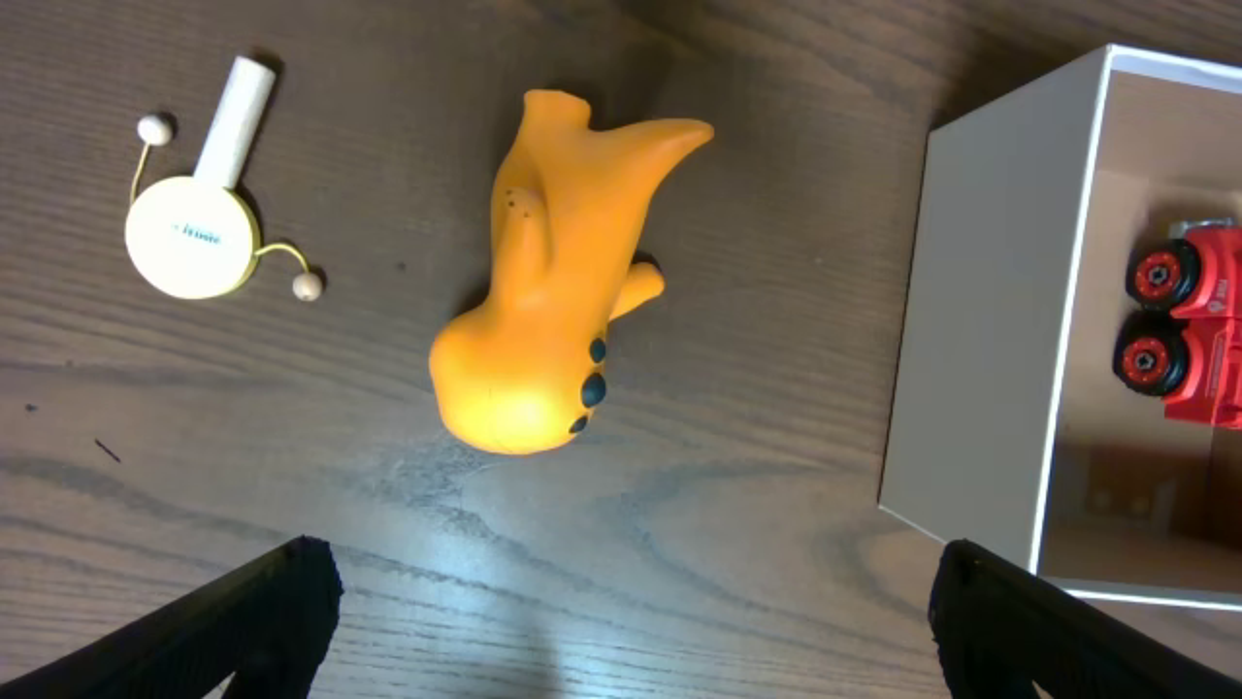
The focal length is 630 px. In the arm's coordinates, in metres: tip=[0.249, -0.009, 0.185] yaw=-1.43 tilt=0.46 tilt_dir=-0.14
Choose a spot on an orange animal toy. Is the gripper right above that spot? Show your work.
Orange animal toy: at (519, 350)
Where the gripper would land: (570, 434)
Gap right in the picture ≈ -0.020 m
Gap up in the picture ≈ 0.032 m
Picture right, in the arm's axes = (cos(yaw), sin(yaw)) = (cos(-1.43), sin(-1.43)) = (0.140, -0.990)
Picture up, in the arm's axes = (-sin(yaw), cos(yaw)) = (0.990, 0.140)
Move = gap right · picture right + gap up · picture up = -0.020 · (0.140, -0.990) + 0.032 · (0.990, 0.140) = (0.029, 0.024) m
New position = tip + move = (0.249, -0.009) + (0.029, 0.024) = (0.278, 0.015) m
Distance to move = √(0.029² + 0.024²) = 0.038 m
Lined up (within 0.02 m)? 0.038 ≥ 0.02, so no
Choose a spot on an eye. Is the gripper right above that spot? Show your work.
Eye: at (592, 387)
Where the gripper would land: (570, 434)
Gap right in the picture ≈ 0.008 m
Gap up in the picture ≈ 0.018 m
Picture right, in the arm's axes = (cos(yaw), sin(yaw)) = (cos(-1.43), sin(-1.43)) = (0.140, -0.990)
Picture up, in the arm's axes = (-sin(yaw), cos(yaw)) = (0.990, 0.140)
Move = gap right · picture right + gap up · picture up = 0.008 · (0.140, -0.990) + 0.018 · (0.990, 0.140) = (0.019, -0.005) m
New position = tip + move = (0.249, -0.009) + (0.019, -0.005) = (0.268, -0.014) m
Distance to move = √(0.019² + (-0.005)²) = 0.01965 m
Lined up (within 0.02 m)? 0.01965 < 0.02, so yes
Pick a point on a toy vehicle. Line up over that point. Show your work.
Toy vehicle: at (1178, 342)
Where the gripper would land: (570, 434)
Gap right in the picture ≈ 0.286 m
Gap up in the picture ≈ 0.037 m
Picture right, in the arm's axes = (cos(yaw), sin(yaw)) = (cos(-1.43), sin(-1.43)) = (0.140, -0.990)
Picture up, in the arm's axes = (-sin(yaw), cos(yaw)) = (0.990, 0.140)
Move = gap right · picture right + gap up · picture up = 0.286 · (0.140, -0.990) + 0.037 · (0.990, 0.140) = (0.077, -0.278) m
New position = tip + move = (0.249, -0.009) + (0.077, -0.278) = (0.326, -0.287) m
Distance to move = √(0.077² + (-0.278)²) = 0.288 m
Lined up already (within 0.02 m)? 0.288 ≥ 0.02, so no
